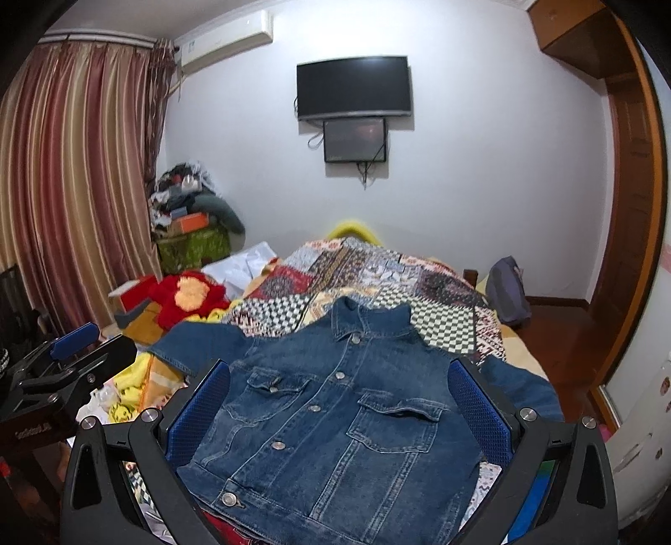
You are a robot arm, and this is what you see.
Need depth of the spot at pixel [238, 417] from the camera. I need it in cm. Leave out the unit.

35

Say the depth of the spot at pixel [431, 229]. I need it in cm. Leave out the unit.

164

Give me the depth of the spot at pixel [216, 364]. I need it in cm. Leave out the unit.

10

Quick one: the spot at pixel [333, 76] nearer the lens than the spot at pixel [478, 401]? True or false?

false

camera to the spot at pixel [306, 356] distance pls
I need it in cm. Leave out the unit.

52

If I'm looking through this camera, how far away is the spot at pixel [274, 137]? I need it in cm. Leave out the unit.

160

